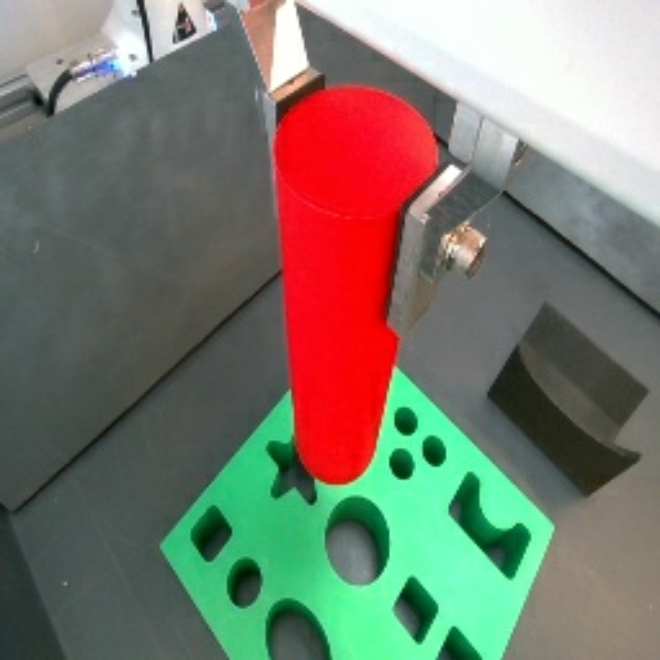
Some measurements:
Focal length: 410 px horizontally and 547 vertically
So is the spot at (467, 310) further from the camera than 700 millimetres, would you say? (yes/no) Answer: No.
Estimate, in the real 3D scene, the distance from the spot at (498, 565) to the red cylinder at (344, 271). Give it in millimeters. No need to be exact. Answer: 328 millimetres.
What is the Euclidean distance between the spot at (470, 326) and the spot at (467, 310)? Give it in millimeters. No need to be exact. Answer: 17 millimetres.
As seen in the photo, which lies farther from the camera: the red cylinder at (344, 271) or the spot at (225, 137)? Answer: The spot at (225, 137).
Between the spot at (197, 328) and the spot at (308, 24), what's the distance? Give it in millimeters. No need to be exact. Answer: 306 millimetres.
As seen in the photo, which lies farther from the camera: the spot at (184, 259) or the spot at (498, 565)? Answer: The spot at (184, 259).
